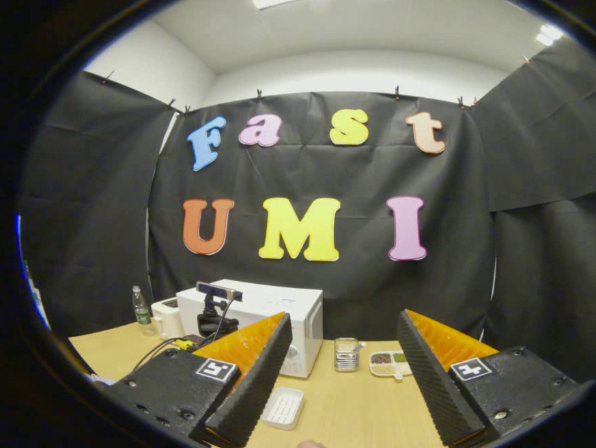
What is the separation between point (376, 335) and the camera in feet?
2.649

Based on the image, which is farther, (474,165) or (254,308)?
(474,165)

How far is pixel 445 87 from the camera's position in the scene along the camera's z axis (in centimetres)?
93.8

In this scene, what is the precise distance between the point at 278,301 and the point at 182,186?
0.875 m

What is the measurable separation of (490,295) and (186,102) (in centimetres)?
266.4

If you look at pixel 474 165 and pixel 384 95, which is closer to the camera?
pixel 474 165

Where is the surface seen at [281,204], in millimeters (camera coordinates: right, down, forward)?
(-77, -103, 1002)

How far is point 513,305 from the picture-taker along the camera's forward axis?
493 millimetres

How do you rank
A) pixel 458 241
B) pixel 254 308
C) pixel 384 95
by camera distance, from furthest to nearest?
pixel 384 95 → pixel 458 241 → pixel 254 308

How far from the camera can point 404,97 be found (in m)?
0.945

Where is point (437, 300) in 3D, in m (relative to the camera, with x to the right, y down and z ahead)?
(0.594, 0.384, 0.757)

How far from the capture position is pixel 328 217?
94.6 centimetres

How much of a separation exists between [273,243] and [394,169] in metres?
0.664

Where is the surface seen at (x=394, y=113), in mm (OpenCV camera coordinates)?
(484, -680, 942)

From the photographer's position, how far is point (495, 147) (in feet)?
2.169

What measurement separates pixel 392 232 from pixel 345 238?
0.201 m

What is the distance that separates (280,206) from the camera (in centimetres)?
100.1

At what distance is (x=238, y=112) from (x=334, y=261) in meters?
1.086

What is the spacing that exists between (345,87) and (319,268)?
4.133ft

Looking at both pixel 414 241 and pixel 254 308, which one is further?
pixel 414 241

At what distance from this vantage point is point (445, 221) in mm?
800

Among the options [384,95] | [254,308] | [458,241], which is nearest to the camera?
[254,308]

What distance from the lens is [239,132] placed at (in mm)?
1090
